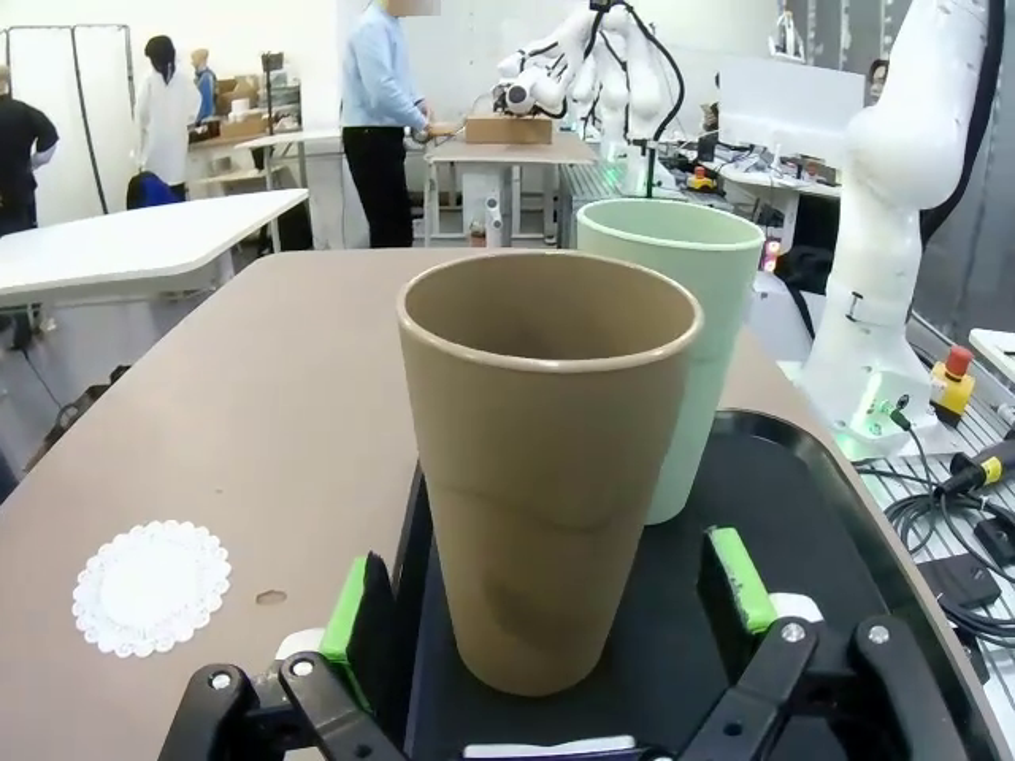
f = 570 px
- Using the white coaster at (153, 585) as the origin, is the tan cup at (533, 328) up or down along the image's vertical axis?
A: up B: down
- A
- Going by the photo, to move the white coaster at (153, 585) to where the tan cup at (533, 328) is, would you go right or left?
A: right B: left
- A
- Would the tan cup at (533, 328) be too wide for fingers opened to 1 inch?
A: No B: Yes
- B
